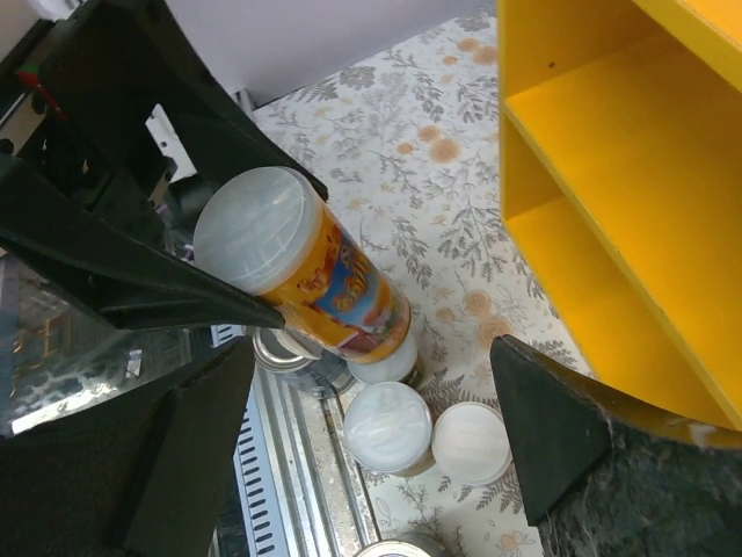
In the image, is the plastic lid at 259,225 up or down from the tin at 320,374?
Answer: Up
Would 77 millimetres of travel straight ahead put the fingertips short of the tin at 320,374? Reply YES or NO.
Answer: YES
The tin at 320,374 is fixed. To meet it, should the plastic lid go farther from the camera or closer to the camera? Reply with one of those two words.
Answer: Farther
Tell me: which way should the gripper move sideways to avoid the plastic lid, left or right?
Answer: Right
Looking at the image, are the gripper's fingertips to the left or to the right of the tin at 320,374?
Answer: Right
